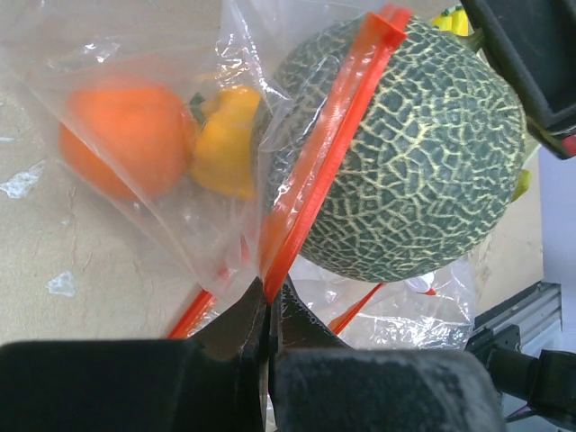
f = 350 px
What's the distance to pixel (289, 169) from the camera position in centimeters?
Around 11.3 cm.
Tell me which of pixel (210, 337) and pixel (300, 279) is more distant from the lens.
I'd go with pixel (300, 279).
How far into the scene is pixel (76, 360), counting from the camera in centimeters?
3.2 cm from the camera.
Judging from the image, how far is pixel (144, 32) from pixel (210, 337) in centimeters?
Approximately 26.2 cm.
Judge whether pixel (344, 120) lies more than 20 cm away from the camera. Write 1 for yes and 0 for no.
0
How far back from the lens is pixel (75, 333) in centimeters?
I'd estimate 23.6 cm.
Please report the distance between the lens and pixel (144, 32). Report lengths in centimeters.
Pixel (144, 32) sits about 25.9 cm away.
